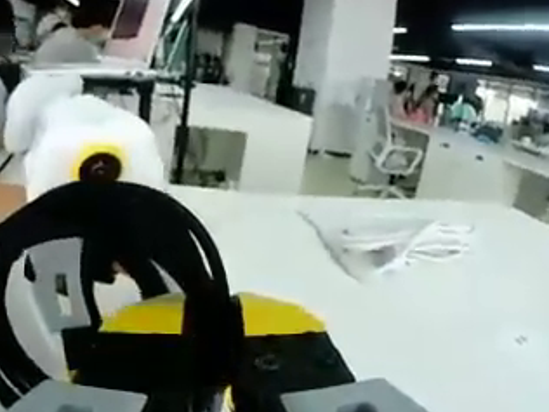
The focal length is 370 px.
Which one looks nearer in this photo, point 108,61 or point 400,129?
point 108,61

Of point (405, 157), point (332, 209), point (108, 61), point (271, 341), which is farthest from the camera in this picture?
point (405, 157)

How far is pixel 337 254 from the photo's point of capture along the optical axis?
18.98 inches

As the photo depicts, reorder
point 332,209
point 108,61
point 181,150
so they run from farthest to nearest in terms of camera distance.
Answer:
point 181,150 > point 108,61 > point 332,209

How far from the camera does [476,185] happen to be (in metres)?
2.328

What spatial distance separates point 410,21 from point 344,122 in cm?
218.9

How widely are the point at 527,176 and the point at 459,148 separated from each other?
0.613 m

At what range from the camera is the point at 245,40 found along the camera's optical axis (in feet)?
16.118

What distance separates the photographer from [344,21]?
4.225 m

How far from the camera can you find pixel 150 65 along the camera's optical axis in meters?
0.672

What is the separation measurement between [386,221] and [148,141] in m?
0.532

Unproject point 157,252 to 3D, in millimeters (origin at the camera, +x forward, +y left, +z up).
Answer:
(114, 37, -16)

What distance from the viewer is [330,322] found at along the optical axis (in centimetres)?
34.3

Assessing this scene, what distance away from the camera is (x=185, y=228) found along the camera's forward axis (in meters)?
0.118

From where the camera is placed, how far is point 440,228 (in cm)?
47.5

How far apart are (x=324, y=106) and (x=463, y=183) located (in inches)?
95.61

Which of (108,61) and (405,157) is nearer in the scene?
(108,61)

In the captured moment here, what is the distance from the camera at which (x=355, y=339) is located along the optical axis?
1.054ft

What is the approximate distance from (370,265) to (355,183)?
3.349 metres

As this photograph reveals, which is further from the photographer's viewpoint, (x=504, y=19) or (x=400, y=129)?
(x=504, y=19)

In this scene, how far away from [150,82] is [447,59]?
5.790m

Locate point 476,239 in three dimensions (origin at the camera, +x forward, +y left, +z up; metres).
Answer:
(0.617, -0.381, -0.077)

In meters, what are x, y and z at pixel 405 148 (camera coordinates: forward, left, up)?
(2.986, -1.131, 0.447)
